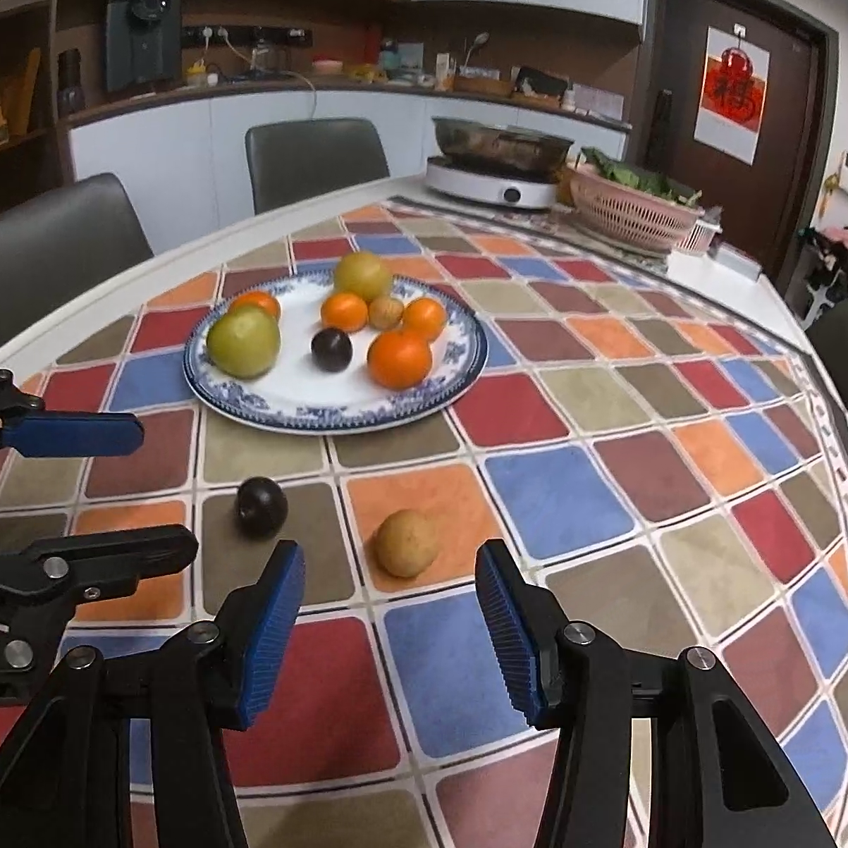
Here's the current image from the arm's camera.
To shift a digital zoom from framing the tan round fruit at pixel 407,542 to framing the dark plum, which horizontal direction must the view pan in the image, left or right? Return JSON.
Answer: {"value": "left"}
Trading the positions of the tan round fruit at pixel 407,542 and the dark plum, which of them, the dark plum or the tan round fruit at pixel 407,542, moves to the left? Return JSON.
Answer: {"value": "the tan round fruit"}
